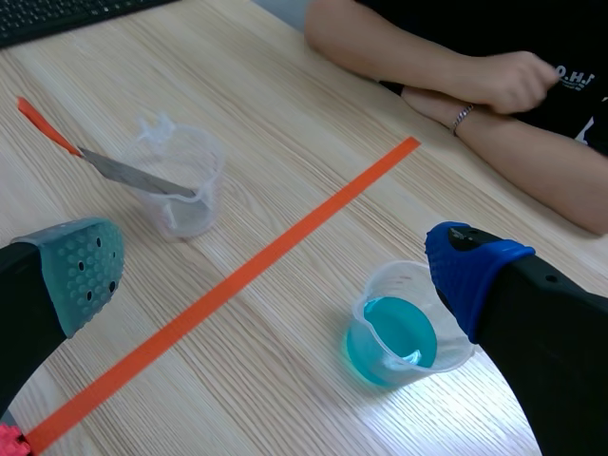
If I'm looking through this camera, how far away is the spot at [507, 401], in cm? I'd say 35.0 cm.
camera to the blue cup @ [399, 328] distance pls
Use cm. I'd say 35.0 cm.
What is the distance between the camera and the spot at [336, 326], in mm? 371 mm, roughly.
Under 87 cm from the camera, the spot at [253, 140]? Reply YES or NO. YES
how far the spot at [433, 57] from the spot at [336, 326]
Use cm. About 39.6 cm apart.
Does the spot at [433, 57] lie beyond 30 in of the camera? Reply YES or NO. NO
